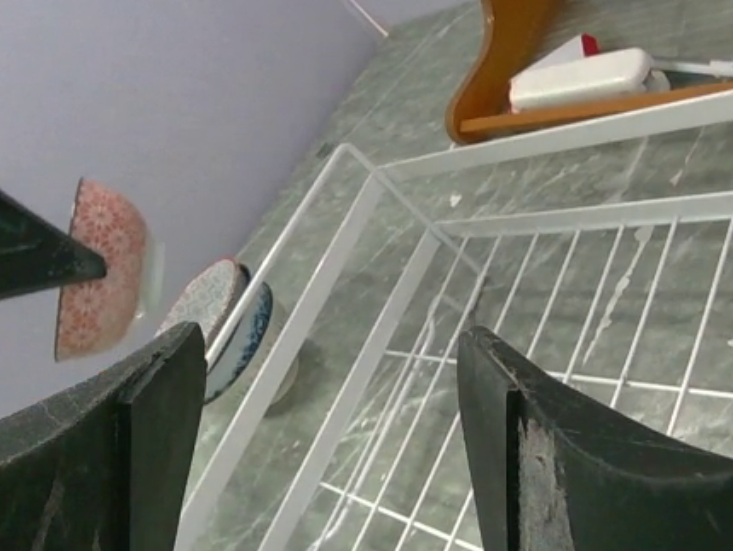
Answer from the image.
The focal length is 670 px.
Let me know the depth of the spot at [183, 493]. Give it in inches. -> 4.6 in
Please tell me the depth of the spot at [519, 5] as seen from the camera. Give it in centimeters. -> 55.5 cm
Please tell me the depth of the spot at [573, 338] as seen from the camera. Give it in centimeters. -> 37.2 cm
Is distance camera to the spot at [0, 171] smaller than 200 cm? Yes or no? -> Yes
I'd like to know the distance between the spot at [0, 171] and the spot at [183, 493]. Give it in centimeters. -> 66.3 cm
